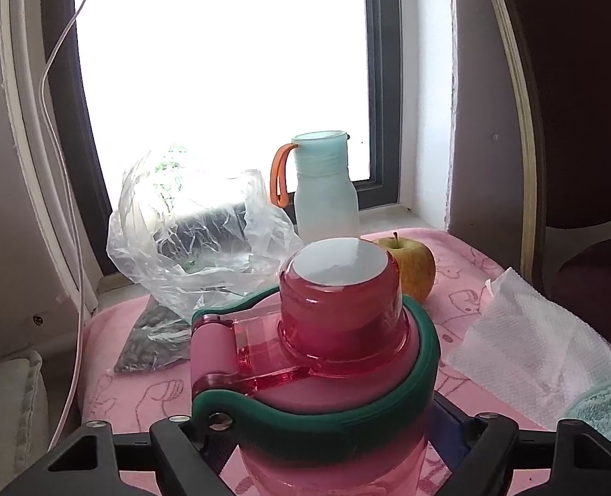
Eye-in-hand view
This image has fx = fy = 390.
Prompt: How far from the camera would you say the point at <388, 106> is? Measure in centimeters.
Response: ~54.8 centimeters

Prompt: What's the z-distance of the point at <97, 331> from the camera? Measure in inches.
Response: ~15.7 inches

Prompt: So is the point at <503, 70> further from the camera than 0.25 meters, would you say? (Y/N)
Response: Y

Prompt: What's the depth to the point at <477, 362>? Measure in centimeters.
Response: ~29.2 centimeters

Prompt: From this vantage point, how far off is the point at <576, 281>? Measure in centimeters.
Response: ~40.2 centimeters

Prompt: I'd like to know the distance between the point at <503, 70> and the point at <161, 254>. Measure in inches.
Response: ~18.8 inches

